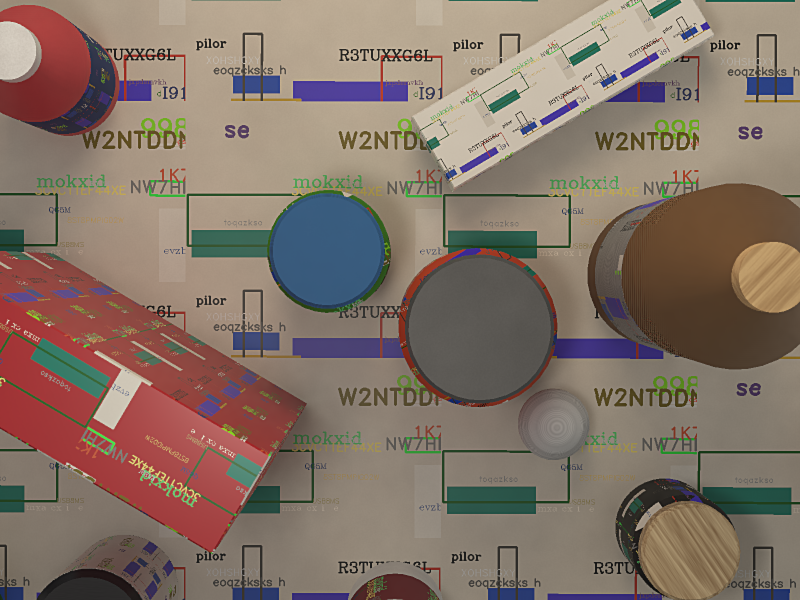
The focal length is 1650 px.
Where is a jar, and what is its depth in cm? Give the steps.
Location: (677, 540)
Edge pixels: (641, 576), (714, 503)
Size in pixels = sqrt((714 - 641)^2 + (576 - 503)^2) = 103 px
True size ≈ 5.9 cm
Distance from the camera = focal length * true size / size in pixels = 1650 * 5.9 / 103 = 94.5 cm
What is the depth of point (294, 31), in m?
1.008
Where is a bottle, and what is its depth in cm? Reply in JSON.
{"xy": [53, 72], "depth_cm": 88.0}
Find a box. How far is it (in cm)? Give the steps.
Location: (555, 83)
Edge pixels: (540, 40), (583, 113)
Size in pixels = sqrt((583 - 540)^2 + (113 - 40)^2) = 85 px
True size ≈ 5.0 cm
Distance from the camera = focal length * true size / size in pixels = 1650 * 5.0 / 85 = 97.1 cm
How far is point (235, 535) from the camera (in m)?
1.014
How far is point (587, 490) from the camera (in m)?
1.014
